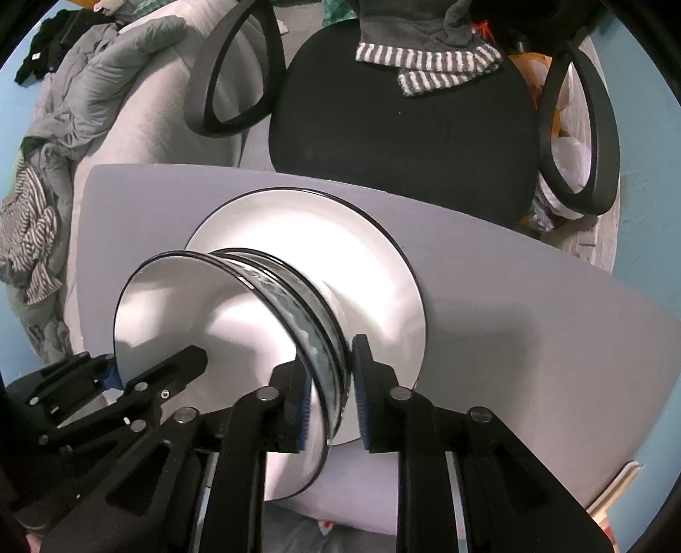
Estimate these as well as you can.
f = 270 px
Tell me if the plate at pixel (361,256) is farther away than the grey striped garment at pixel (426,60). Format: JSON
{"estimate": false}
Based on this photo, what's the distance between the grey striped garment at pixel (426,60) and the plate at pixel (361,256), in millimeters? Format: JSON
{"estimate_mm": 402}
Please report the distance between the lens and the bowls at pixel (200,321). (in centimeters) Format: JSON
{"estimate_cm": 13.3}
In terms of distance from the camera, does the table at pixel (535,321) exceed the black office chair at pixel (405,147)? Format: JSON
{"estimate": false}
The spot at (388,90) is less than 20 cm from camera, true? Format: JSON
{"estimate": false}
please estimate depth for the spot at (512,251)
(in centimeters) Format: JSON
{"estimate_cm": 16.4}
